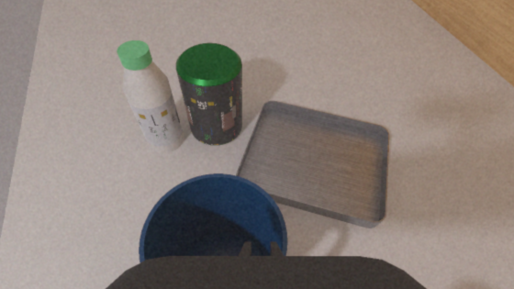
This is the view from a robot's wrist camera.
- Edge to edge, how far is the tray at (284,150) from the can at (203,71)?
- Roughly 0.7 in
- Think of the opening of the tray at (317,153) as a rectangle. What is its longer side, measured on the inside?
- Roughly 7.0 in
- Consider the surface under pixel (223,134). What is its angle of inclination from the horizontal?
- Roughly 90 deg
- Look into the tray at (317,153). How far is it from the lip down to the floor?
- Roughly 0.6 in
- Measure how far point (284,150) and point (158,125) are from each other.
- Roughly 6.5 in
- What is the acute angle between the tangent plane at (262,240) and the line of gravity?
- Roughly 3 deg
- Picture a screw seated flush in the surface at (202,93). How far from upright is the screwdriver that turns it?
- Roughly 90 deg
